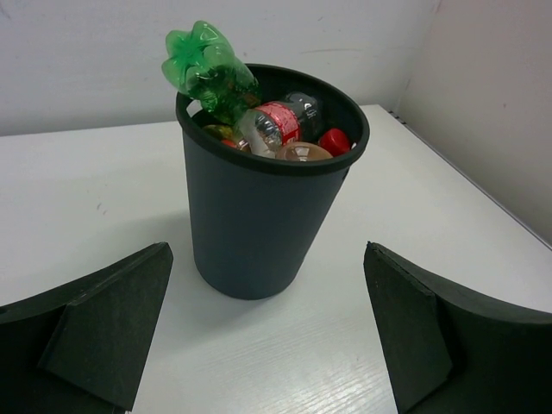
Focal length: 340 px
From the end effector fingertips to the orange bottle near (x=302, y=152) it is 19.2 cm.
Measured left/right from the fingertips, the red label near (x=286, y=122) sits 1.6 cm right.
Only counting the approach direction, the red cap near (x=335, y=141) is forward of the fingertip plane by 19.5 cm.
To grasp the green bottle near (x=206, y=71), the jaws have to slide left.
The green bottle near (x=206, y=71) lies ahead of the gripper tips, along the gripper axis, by 17.4 cm.
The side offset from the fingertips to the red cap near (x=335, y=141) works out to 6.6 cm right.
